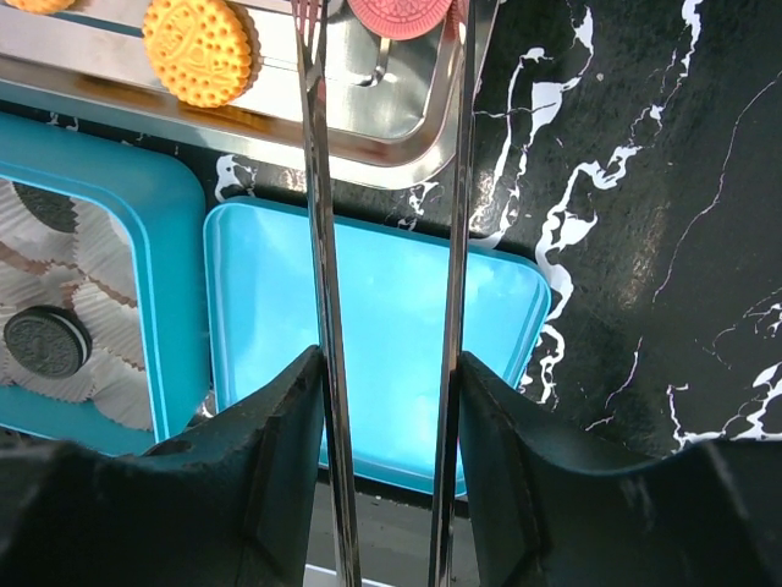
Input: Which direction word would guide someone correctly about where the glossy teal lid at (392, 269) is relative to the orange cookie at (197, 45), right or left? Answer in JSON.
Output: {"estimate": "right"}
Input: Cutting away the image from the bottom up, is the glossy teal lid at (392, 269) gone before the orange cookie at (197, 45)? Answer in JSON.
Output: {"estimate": "yes"}
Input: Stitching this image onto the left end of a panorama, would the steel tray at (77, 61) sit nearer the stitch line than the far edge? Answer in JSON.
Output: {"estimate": "no"}
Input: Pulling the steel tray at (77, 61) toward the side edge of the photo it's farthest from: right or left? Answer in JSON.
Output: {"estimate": "right"}
